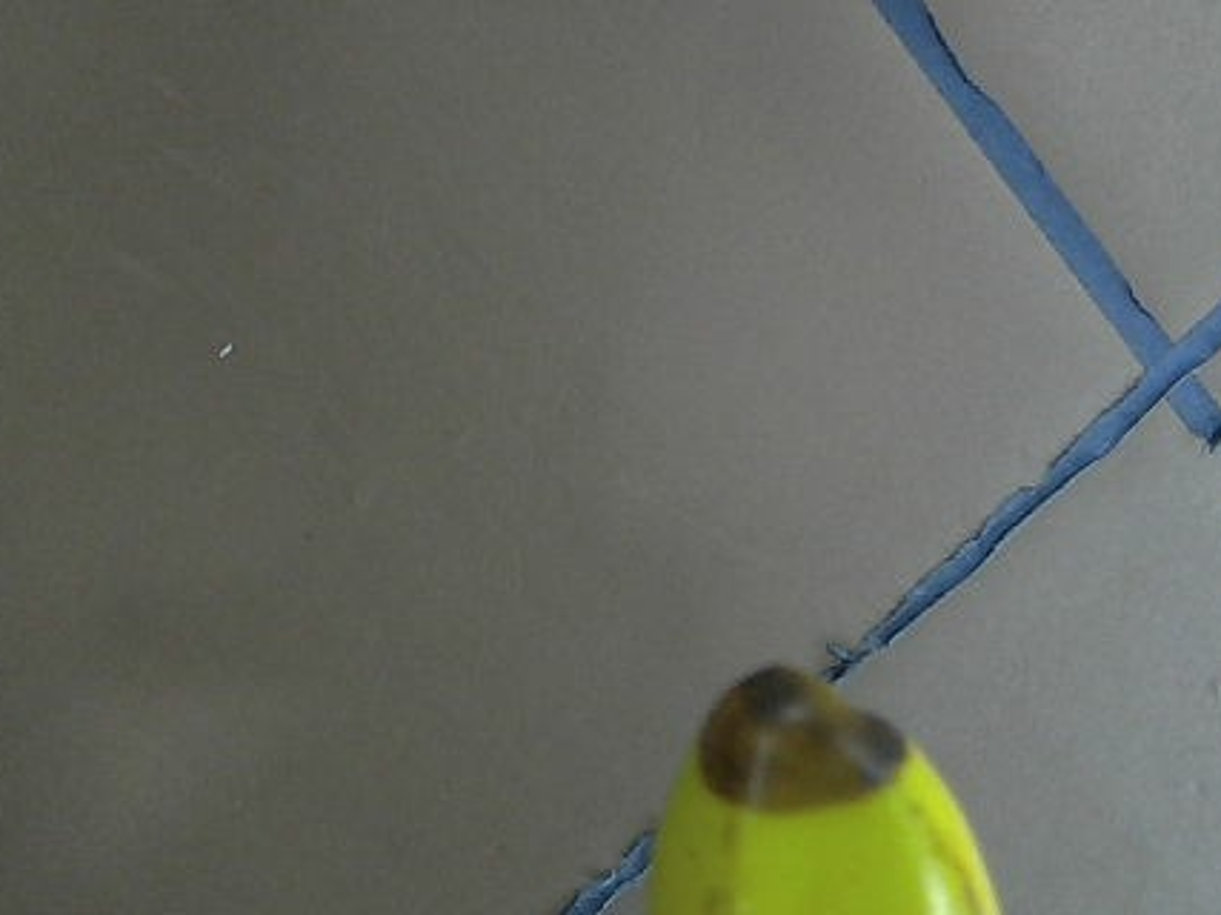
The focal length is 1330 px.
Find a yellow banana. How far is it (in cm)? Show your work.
Pixel: (822, 879)
Edges: (659, 836), (970, 836)
Apparent span = 970 − 659 = 311 px
Physical span ≈ 3.6 cm
Depth = focal length × physical span / apparent span = 1330 × 3.6 / 311 = 15.4 cm
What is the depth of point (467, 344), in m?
0.301
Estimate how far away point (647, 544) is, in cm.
31.7
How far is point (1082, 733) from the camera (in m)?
0.352
